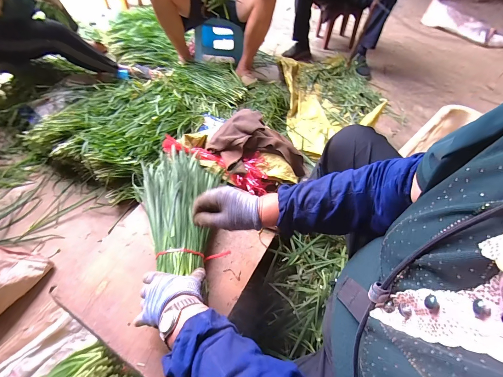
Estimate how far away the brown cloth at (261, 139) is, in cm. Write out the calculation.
Opposite edges: (233, 114), (300, 178)
Physical size ~ 28.8 cm
Apparent size = sqrt((300 - 233)**2 + (178 - 114)**2) = 93 px
Focal length ~ 250 px
Distance from the camera = focal length * physical size / apparent size = 250 * 28.8 / 93 = 77.4 cm
